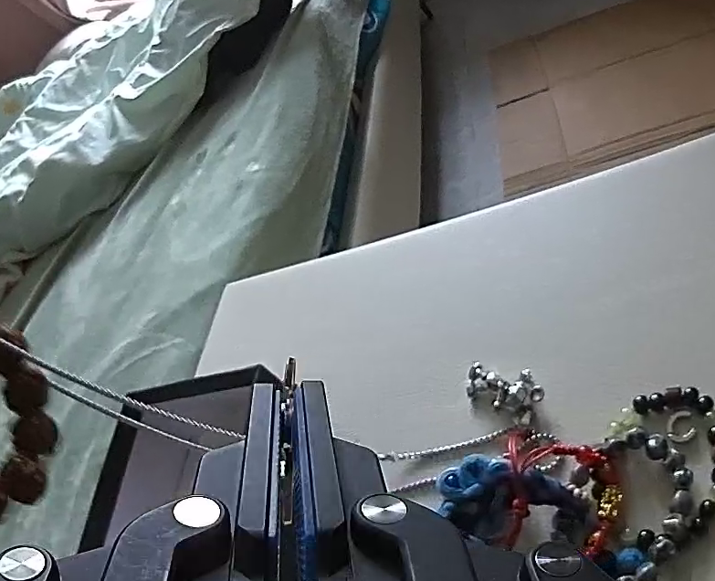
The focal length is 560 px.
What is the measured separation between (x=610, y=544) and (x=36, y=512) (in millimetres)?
409

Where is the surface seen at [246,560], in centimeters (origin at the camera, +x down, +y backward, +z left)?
(3.9, -7.4, 1.5)

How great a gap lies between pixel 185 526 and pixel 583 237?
9.95 inches

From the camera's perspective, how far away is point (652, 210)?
256mm

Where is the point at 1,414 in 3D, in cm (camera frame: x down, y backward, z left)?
(14.1, -51.0, 37.8)

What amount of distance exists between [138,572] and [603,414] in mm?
202

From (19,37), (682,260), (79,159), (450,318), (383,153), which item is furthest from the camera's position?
(19,37)

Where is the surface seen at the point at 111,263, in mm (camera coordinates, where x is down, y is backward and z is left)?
(-28, -577, 269)

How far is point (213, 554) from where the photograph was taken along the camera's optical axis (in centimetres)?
7.2

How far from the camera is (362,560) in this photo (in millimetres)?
75

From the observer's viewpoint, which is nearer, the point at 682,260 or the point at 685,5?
the point at 682,260

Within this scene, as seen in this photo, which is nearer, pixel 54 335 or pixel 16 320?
pixel 54 335

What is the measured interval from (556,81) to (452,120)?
0.800ft

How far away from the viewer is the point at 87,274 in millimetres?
596

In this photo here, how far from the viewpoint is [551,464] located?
21.5cm

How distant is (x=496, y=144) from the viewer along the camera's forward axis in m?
1.041

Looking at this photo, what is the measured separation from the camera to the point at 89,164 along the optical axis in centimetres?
67.9

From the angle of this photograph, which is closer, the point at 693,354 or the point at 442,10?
the point at 693,354

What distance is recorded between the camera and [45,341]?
0.554 meters

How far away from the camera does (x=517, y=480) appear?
0.203 meters

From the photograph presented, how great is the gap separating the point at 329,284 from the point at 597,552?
23.5cm

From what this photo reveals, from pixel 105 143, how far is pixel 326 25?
36.9 centimetres

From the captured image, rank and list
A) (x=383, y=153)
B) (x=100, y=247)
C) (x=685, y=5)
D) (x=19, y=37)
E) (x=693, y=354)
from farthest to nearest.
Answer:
(x=19, y=37) > (x=685, y=5) > (x=383, y=153) > (x=100, y=247) > (x=693, y=354)
